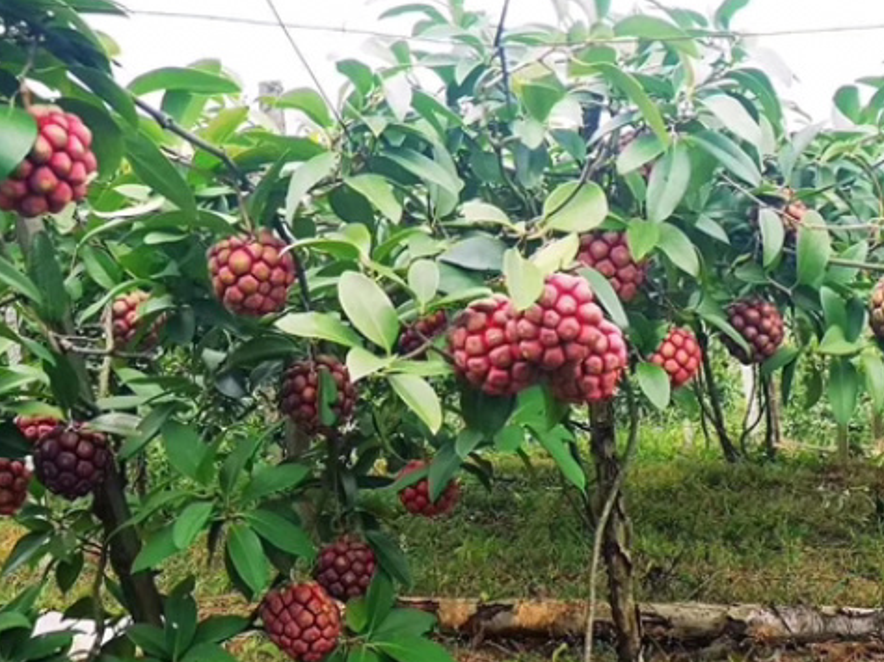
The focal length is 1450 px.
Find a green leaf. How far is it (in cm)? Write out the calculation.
Location: (183, 82)
Endpoints: (125, 84), (237, 82)
Size in pixels = sqrt((237 - 125)**2 + (84 - 82)**2) = 112 px
Physical size ~ 12.5 cm
Distance = focal length * physical size / size in pixels = 1450 * 12.5 / 112 = 161.8 cm
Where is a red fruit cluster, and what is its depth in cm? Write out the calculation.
Location: (45, 166)
Endpoints: (0, 207), (88, 129)
Size in pixels = sqrt((88 - 0)**2 + (207 - 129)**2) = 118 px
Physical size ~ 11.6 cm
Distance = focal length * physical size / size in pixels = 1450 * 11.6 / 118 = 142.5 cm
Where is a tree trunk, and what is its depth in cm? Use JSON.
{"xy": [628, 642], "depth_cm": 220.0}
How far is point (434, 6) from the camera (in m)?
1.890
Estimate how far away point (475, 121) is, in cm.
189.6
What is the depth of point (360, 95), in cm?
182.2
